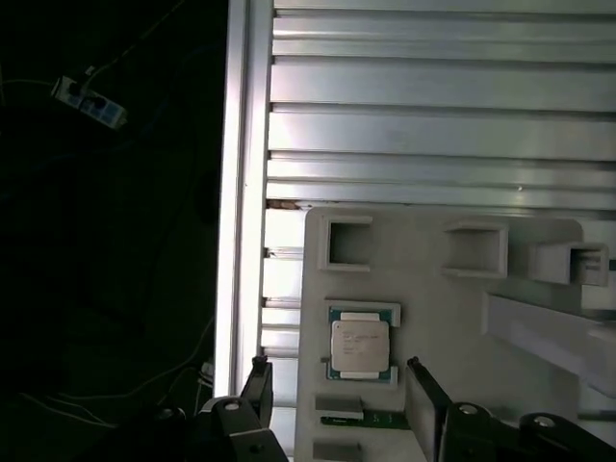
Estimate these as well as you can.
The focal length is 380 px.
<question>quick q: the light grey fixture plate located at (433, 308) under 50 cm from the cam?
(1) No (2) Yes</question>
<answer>(2) Yes</answer>
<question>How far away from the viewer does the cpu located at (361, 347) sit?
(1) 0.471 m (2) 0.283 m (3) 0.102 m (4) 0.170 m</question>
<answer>(2) 0.283 m</answer>
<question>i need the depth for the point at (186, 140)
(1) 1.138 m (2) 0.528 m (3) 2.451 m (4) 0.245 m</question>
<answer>(1) 1.138 m</answer>
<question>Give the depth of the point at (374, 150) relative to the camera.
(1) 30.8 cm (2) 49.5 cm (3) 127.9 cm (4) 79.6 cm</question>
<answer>(1) 30.8 cm</answer>
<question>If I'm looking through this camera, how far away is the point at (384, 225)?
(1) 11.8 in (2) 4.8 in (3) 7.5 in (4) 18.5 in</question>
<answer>(1) 11.8 in</answer>
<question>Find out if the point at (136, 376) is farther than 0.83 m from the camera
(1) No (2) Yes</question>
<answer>(2) Yes</answer>
